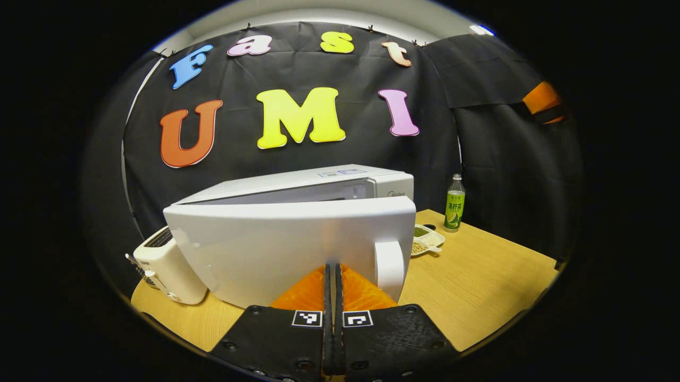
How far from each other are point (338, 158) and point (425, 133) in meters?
0.471

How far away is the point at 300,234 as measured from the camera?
0.412ft

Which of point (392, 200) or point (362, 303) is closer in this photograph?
point (362, 303)

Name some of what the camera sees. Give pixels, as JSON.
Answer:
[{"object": "white toaster", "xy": [167, 268]}]

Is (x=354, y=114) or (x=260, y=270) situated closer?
(x=260, y=270)

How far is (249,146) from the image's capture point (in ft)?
1.696

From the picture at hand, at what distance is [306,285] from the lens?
104 millimetres

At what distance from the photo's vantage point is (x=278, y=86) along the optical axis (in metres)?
0.507

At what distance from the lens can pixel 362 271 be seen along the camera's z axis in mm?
139

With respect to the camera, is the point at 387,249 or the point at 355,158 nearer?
the point at 387,249

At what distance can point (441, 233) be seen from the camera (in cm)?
44.6

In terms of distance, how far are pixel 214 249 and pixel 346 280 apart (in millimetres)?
135

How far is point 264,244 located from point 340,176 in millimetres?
169

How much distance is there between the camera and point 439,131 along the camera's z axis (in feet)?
2.377

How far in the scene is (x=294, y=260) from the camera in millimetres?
133

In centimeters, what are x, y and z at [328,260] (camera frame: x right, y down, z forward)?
(-0.9, 6.4, 13.4)

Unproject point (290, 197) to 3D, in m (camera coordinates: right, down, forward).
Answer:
(-0.062, 0.006, 0.216)

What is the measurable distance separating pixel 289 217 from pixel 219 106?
65.2 centimetres
